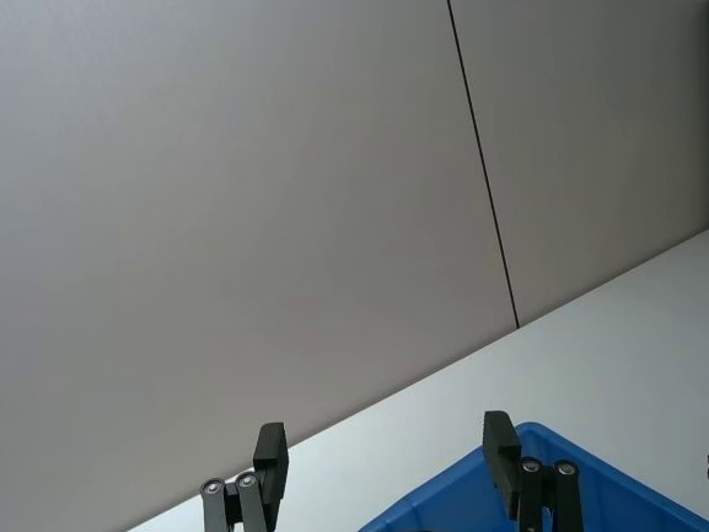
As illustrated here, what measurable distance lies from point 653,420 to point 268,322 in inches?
15.74

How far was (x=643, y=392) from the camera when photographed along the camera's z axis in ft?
1.601

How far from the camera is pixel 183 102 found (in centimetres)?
48.0

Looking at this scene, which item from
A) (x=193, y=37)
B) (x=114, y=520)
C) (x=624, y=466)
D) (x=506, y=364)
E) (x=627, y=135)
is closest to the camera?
(x=624, y=466)

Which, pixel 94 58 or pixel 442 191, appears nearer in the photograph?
pixel 94 58

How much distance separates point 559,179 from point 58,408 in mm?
666

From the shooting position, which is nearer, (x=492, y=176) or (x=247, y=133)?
(x=247, y=133)

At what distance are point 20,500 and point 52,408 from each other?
98 millimetres

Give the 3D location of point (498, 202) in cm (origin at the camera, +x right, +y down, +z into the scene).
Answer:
(19.1, -8.5, 64.4)

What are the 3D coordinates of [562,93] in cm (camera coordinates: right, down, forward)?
(28.0, -23.2, 64.9)

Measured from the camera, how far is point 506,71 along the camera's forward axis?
2.013ft

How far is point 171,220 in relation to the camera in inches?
19.38

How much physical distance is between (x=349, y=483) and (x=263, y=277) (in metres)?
0.234

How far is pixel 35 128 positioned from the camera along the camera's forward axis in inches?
17.16

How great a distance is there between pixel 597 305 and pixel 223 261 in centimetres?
51.4

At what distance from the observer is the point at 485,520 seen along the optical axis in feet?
1.236

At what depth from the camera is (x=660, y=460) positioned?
406 mm

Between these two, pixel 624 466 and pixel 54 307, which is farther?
pixel 54 307

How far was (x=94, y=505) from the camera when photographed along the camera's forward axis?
0.505 metres

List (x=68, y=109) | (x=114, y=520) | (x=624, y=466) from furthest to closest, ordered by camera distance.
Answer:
(x=114, y=520) → (x=68, y=109) → (x=624, y=466)

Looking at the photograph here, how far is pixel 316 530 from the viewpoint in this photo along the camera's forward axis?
443 mm

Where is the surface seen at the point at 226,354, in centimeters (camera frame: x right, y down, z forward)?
(-14.1, 9.8, 53.6)

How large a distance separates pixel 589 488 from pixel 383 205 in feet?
1.173
